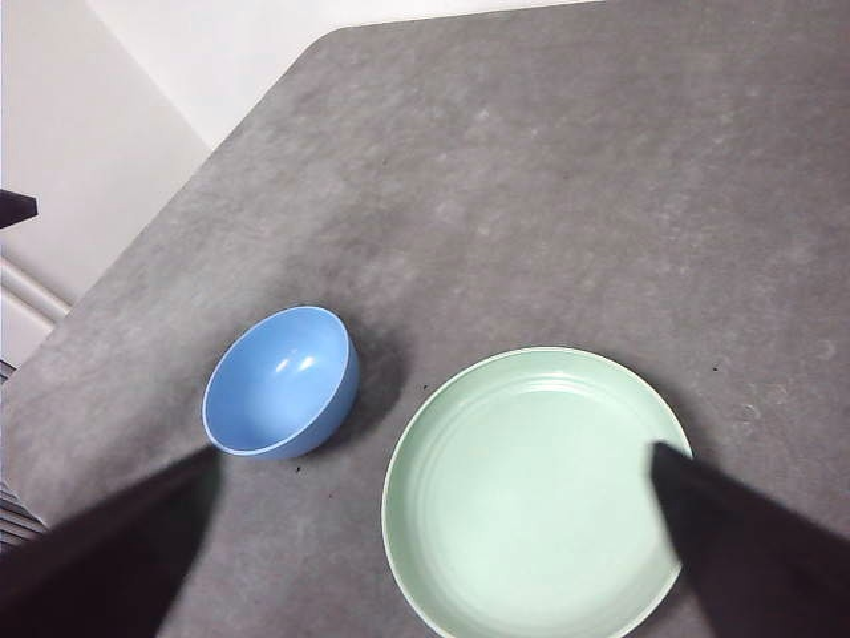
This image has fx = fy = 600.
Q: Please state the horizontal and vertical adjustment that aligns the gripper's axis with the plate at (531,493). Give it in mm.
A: Right: 62 mm, down: 175 mm
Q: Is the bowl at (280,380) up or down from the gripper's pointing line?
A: Down
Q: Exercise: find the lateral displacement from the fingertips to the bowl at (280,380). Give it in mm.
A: Left: 137 mm
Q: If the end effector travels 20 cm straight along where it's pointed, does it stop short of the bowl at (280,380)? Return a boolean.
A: True
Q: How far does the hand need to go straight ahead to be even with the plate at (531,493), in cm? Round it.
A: 22 cm
